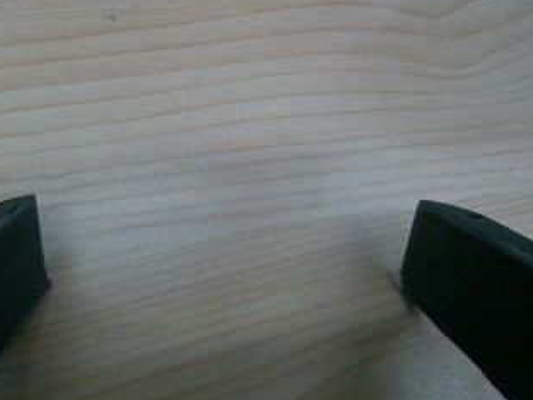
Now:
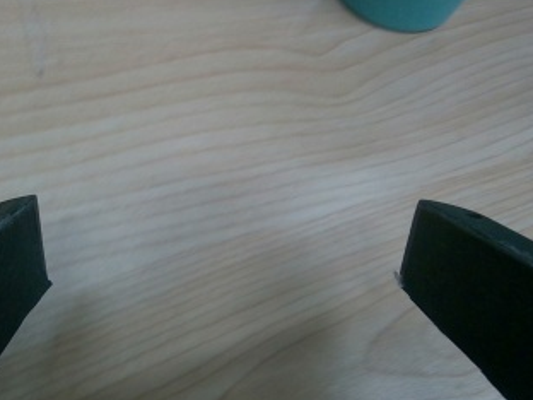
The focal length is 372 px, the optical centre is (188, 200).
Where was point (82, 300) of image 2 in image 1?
[141, 270]
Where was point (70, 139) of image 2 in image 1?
[140, 91]
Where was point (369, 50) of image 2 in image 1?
[502, 14]
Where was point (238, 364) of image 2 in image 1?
[315, 369]
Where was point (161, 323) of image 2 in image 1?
[228, 308]
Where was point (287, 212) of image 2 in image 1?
[386, 198]
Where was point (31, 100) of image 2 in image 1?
[100, 45]
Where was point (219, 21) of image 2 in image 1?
out of view
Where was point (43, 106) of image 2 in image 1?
[113, 53]
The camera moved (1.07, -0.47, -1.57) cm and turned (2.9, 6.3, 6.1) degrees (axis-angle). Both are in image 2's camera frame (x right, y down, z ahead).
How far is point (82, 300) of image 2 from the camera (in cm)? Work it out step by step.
In image 1: (141, 270)
Lens distortion: small
Corrected for the turn = (141, 270) rotated by (-2.9, -6.3, -6.1) degrees = (107, 298)
Parallax in x = 107 − 82 = 25 px
Pixels from centre = 107 − 188 = -81 px
Depth = (focal length × move right − pixels from centre × move ahead) / parallax = (372 × 1.07 − (-81) × (-1.57)) / 25 = (398.04 − 127.17) / 25 = 270.87 / 25 = 10.8 cm
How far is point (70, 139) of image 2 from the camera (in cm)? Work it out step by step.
In image 1: (140, 91)
Lens distortion: small
Corrected for the turn = (140, 91) rotated by (-2.9, -6.3, -6.1) degrees = (88, 117)
Parallax in y = 117 − 139 = -22 px
Pixels from centre = 117 − 200 = -83 px
Depth = (focal length × move down − pixels from centre × move ahead) / parallax = (372 × (-0.47) − (-83) × (-1.57)) / (-22) = (-174.84 − 130.31) / (-22) = -305.15 / (-22) = 13.9 cm
